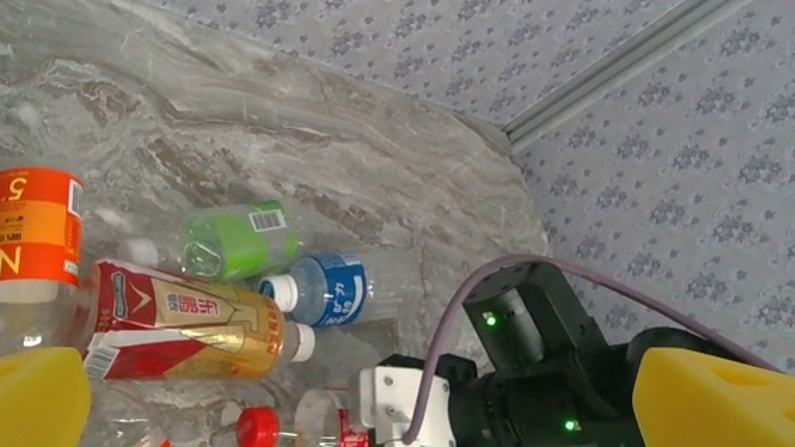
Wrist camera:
Operator: Before grasping the red cap at <259, 423>, what lateral and vertical alignment move is needed? Answer in metres.
Robot: Roughly 0.070 m to the left and 0.256 m down.
Operator: tool tip to the blue-labelled bottle at <327, 290>, distance please
Answer in metres.
Robot: Something like 0.378 m.
Operator: Approach-axis distance from fingertips to the red cap at <259, 423>, please. Answer in metres.
Robot: About 0.204 m along the axis.
